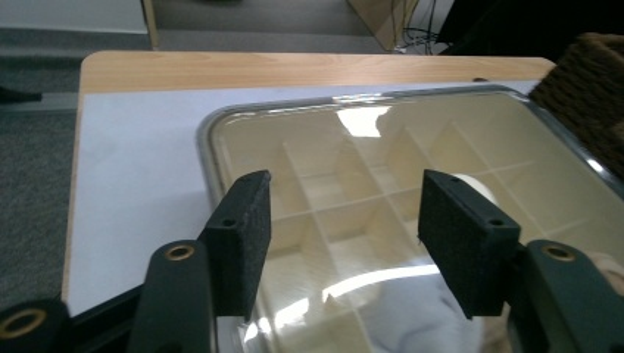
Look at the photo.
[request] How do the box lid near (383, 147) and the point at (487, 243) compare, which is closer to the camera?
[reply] point at (487, 243)
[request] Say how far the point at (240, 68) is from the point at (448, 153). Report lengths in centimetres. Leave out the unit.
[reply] 25.6
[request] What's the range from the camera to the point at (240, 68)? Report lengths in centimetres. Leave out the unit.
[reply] 38.6
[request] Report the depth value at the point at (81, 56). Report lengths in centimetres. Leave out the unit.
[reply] 117.1
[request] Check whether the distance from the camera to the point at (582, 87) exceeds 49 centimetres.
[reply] No.
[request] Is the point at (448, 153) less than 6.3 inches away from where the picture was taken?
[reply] No.
